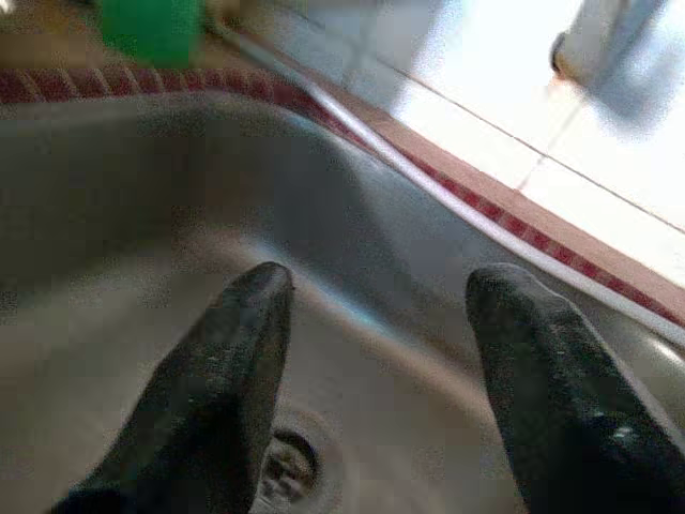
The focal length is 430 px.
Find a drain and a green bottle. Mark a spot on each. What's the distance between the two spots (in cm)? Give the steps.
Drain: at (291, 465), depth ≈ 27.4 cm
Green bottle: at (153, 31), depth ≈ 26.0 cm
Offset in the image plane ≈ 28.1 cm
Depth offset = 27.4 - 26.0 = 1.4 cm
Total distance = √(offset in the image plane² + depth offset²) = √(28.1² + 1.4²) = 28.1 cm
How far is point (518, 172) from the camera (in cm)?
36.1
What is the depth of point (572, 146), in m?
0.337
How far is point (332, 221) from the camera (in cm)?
35.3
